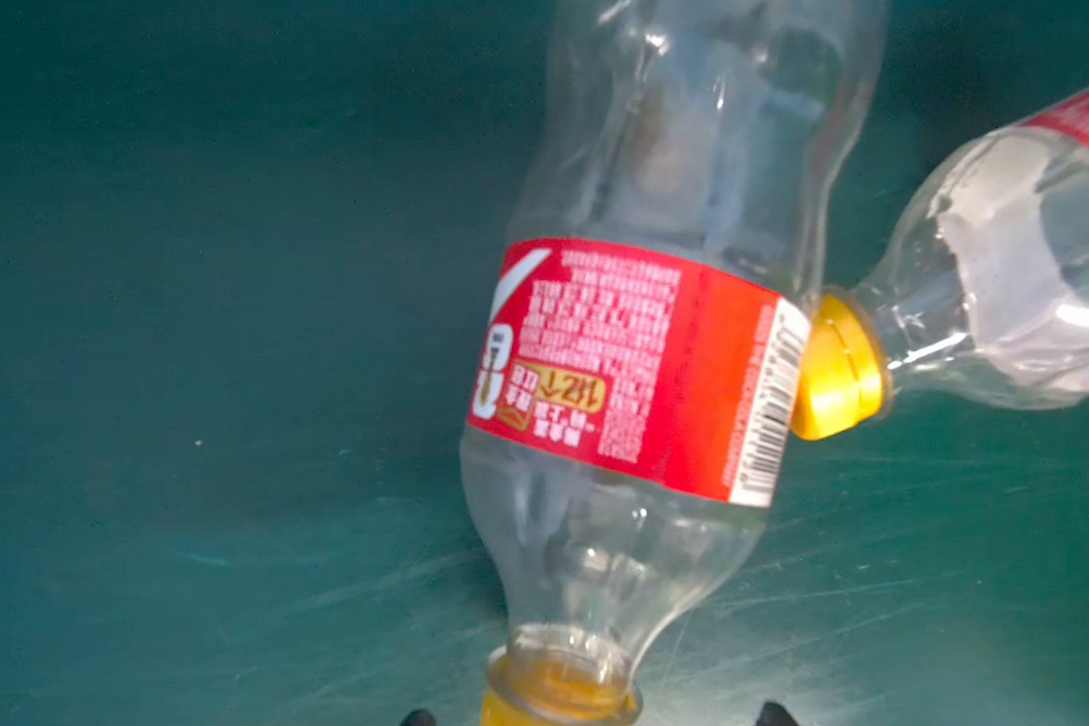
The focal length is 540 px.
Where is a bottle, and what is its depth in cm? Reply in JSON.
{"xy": [664, 455], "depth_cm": 8.7}
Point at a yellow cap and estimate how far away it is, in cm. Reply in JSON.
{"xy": [841, 394], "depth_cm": 12.1}
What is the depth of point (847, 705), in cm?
15.5
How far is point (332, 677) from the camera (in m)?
0.14
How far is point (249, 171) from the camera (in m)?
0.13
